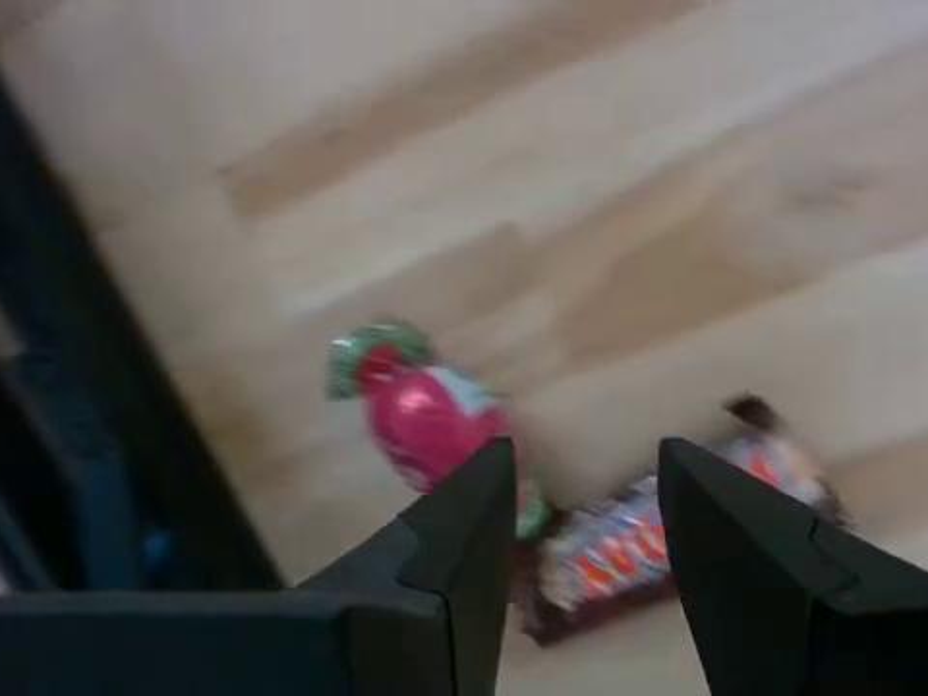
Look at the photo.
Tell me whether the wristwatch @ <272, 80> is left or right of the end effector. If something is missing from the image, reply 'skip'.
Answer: skip
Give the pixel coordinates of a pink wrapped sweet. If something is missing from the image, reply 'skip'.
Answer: <422, 418>
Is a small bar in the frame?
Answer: yes
